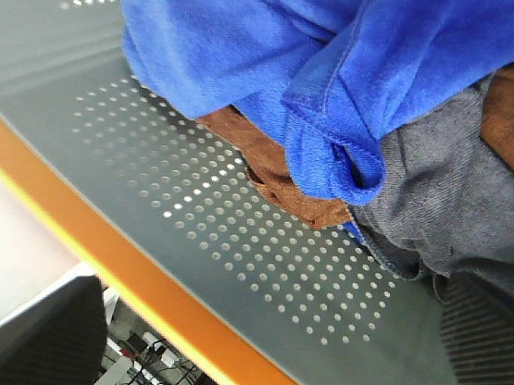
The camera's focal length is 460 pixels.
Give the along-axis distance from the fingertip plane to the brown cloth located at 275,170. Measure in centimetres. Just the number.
21.5
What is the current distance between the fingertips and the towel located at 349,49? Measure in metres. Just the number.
0.144
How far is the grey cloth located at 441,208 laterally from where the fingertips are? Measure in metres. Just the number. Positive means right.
0.100
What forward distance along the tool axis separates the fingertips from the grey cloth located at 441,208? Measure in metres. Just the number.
0.144
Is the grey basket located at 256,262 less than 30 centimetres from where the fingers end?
yes
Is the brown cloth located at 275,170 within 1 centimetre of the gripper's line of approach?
no
